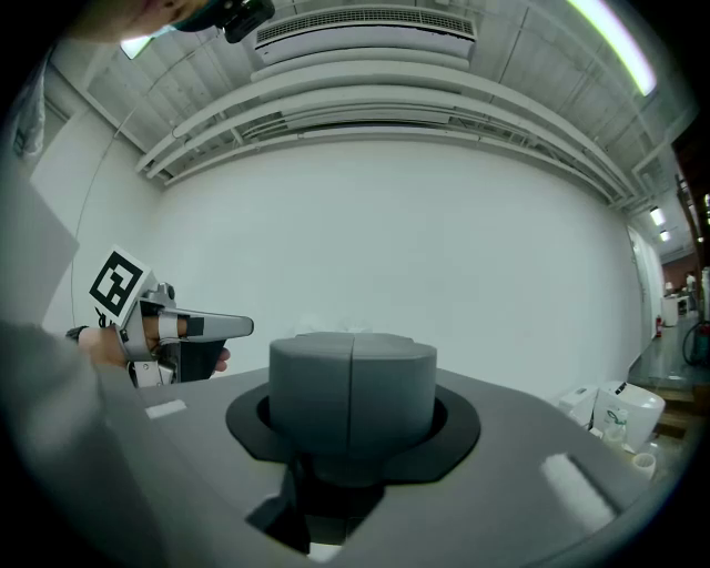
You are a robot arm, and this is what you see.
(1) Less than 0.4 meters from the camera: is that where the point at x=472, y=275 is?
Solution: No.
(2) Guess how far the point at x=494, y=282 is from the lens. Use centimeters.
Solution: ~71.2 centimeters.
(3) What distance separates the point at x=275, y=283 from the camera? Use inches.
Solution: ~31.7 inches.
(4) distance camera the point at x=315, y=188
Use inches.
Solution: ~35.9 inches.
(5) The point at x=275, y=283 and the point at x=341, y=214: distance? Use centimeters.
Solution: ~49.5 centimeters.
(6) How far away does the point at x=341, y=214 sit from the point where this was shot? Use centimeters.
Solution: ~85.6 centimeters.
